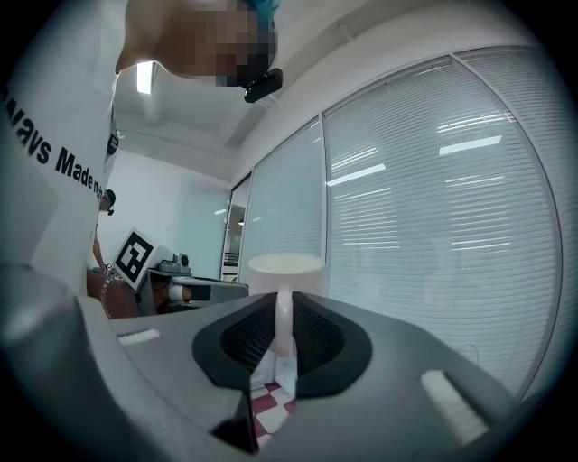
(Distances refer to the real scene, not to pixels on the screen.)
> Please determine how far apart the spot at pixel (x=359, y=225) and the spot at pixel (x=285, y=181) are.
0.81 m
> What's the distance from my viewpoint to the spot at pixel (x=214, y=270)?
2.44 m
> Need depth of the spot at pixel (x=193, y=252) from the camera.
2.25 m
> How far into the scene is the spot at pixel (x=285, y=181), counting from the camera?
1.22 m
